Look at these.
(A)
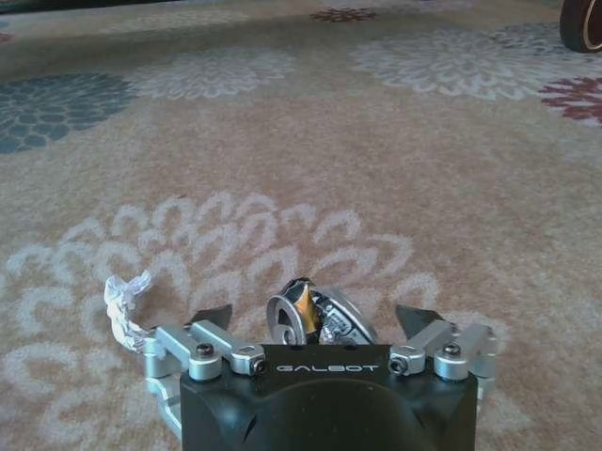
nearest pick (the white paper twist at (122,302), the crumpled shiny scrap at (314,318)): The crumpled shiny scrap
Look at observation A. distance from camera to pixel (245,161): 432 mm
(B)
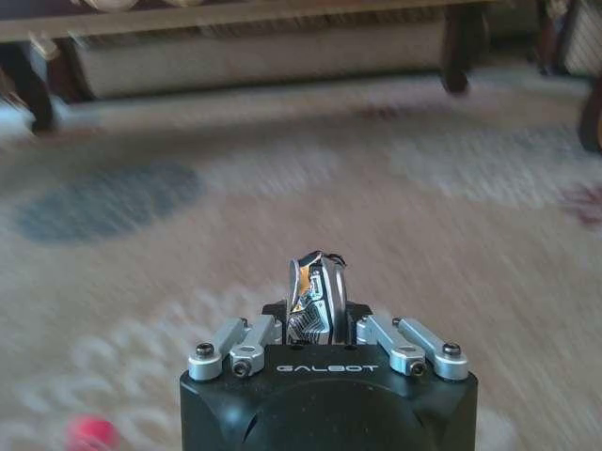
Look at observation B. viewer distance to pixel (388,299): 435 mm
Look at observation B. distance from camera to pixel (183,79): 1643 mm
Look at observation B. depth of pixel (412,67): 1683 mm
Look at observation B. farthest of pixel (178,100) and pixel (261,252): Pixel (178,100)
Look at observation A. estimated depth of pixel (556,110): 493 mm
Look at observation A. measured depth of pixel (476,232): 315 mm
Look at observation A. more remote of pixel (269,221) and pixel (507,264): Pixel (269,221)
